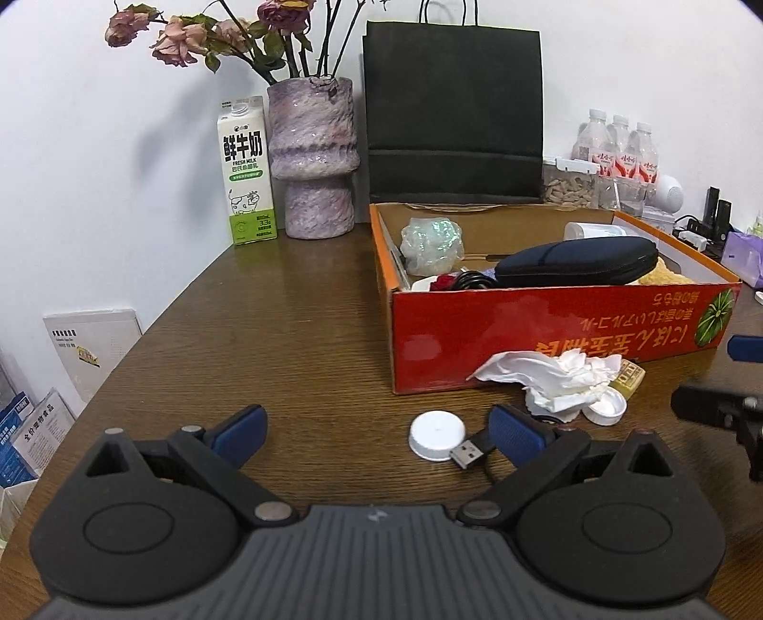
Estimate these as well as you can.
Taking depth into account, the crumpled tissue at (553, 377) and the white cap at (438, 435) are 6.9 centimetres apart.
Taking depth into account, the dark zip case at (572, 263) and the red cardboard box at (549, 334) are 5.4 centimetres apart.
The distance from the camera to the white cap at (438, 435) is 17.7 centimetres.
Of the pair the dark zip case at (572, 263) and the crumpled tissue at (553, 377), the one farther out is the dark zip case.
